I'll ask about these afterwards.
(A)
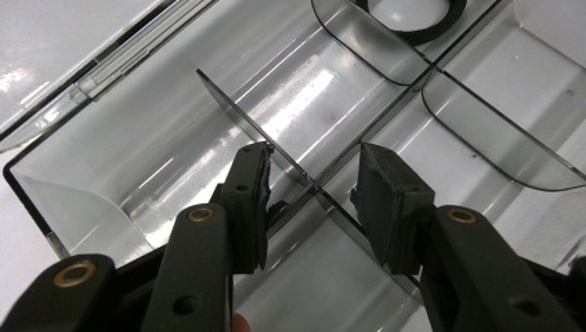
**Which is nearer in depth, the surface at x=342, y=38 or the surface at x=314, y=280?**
The surface at x=314, y=280

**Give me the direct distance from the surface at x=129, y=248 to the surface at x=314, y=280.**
7.4 cm

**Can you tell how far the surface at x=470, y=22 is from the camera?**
13.3 cm

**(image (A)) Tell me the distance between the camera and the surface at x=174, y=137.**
12.8 cm

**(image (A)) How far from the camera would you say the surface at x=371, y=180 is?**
8.2 cm

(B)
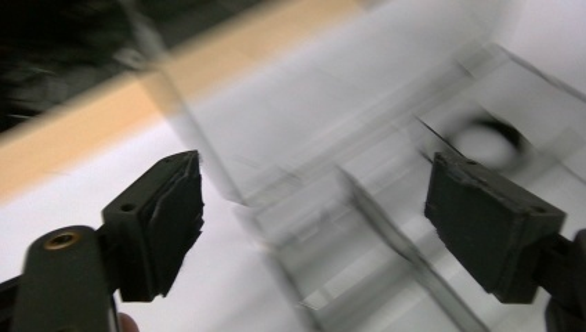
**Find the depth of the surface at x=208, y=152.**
22.7 cm

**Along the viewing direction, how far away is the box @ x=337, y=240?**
18.0 cm

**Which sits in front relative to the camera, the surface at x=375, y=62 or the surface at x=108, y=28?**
The surface at x=375, y=62

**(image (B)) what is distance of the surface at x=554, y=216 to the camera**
6.4 cm

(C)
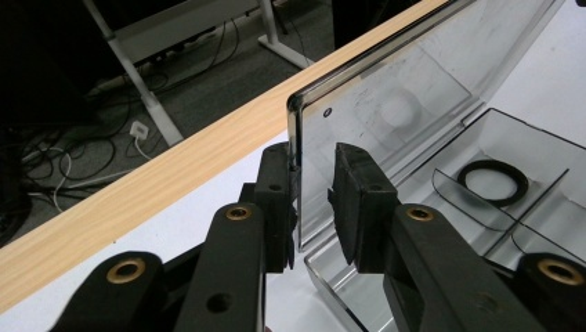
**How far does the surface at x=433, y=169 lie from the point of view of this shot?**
22.5 cm

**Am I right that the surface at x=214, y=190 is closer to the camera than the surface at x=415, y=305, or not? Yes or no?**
No

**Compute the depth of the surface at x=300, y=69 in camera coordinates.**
155.6 cm

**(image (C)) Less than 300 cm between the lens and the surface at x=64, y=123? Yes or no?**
Yes

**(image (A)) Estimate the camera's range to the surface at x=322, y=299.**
10.9 cm

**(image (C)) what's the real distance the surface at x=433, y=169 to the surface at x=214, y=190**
18.5 cm

